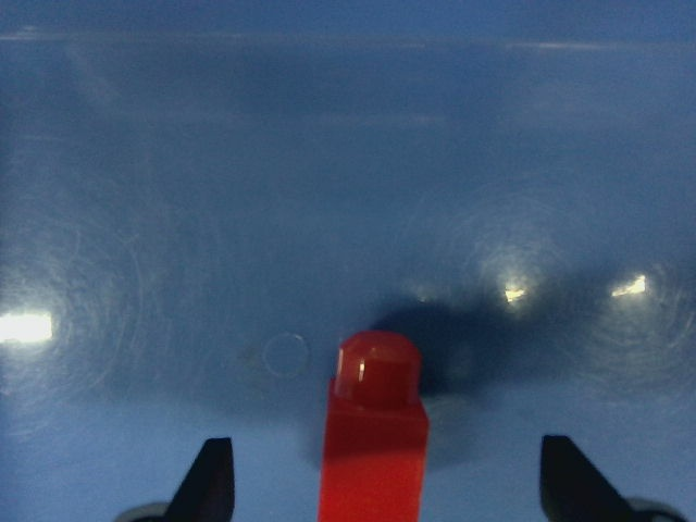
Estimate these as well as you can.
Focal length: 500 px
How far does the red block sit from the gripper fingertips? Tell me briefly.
It measures 0.4 inches.
